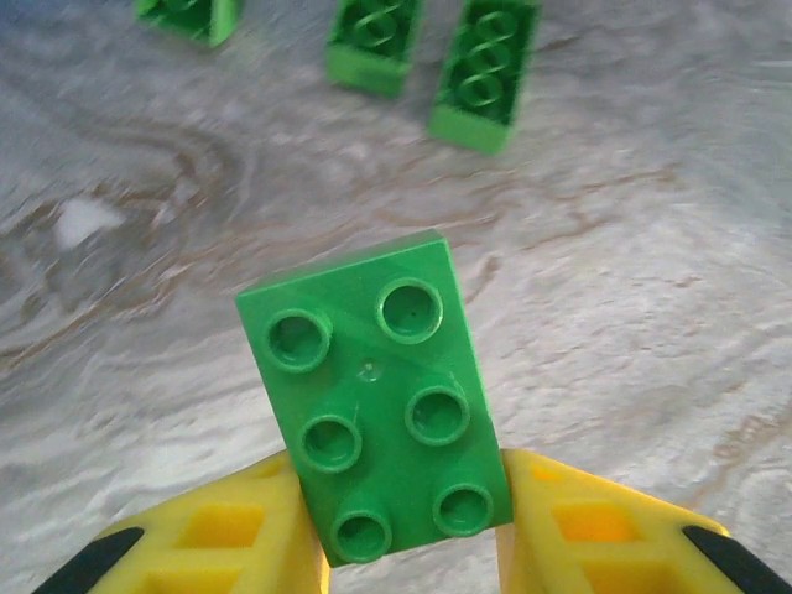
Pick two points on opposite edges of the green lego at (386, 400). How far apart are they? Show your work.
Actual size ~ 3.0 cm
Edges: (281, 430), (478, 375)
Apparent size = sqrt((478 - 281)**2 + (430 - 375)**2) = 205 px
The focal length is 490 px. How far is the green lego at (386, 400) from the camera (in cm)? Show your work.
Depth = focal length * actual size / apparent size = 490 * 3.0 / 205 = 7.2 cm
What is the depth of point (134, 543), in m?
0.060
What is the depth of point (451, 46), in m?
0.216
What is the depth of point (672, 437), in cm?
18.9
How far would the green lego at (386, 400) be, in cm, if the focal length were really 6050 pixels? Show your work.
Depth = focal length * actual size / apparent size = 6050 * 3.0 / 205 = 88.5 cm
